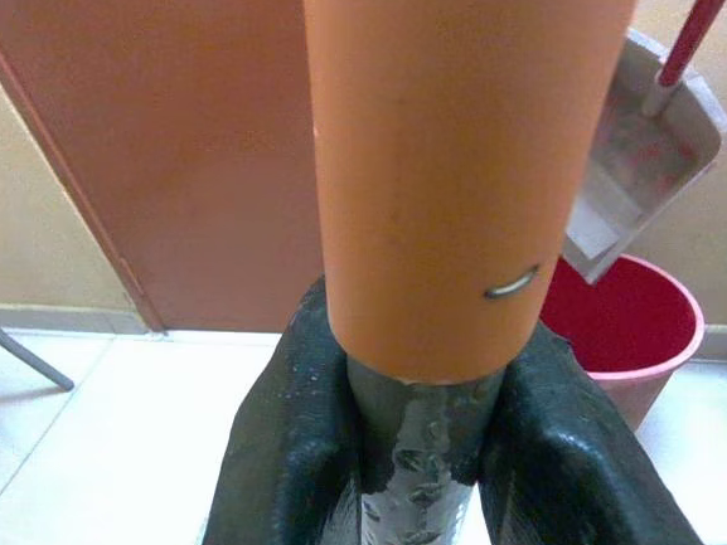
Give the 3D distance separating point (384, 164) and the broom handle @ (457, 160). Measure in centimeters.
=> 0.7cm.
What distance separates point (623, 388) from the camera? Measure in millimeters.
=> 626mm.
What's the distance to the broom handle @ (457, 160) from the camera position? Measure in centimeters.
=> 5.1cm.
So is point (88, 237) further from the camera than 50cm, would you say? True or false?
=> True.
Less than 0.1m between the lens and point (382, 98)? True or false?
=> True.
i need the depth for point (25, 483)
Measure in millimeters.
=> 957mm.
